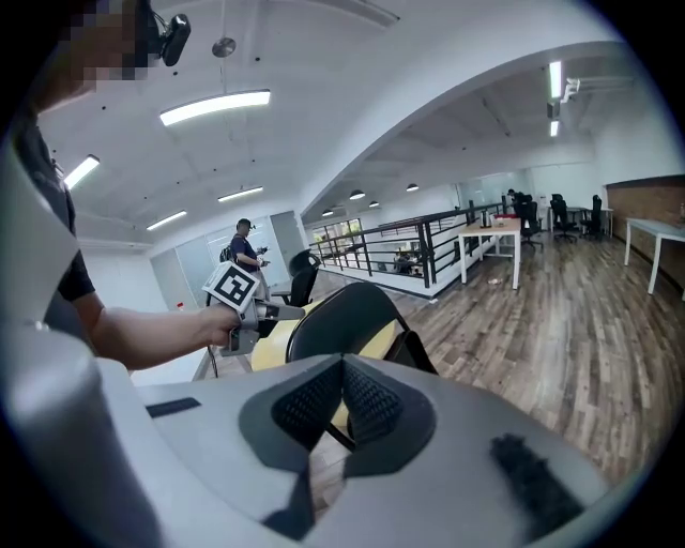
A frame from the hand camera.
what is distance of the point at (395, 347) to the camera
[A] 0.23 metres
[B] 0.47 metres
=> B
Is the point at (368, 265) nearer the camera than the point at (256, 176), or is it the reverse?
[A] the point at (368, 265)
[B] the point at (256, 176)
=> A
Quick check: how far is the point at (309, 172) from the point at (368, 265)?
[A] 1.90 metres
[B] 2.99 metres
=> B
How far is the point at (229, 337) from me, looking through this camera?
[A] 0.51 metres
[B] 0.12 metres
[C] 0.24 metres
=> C
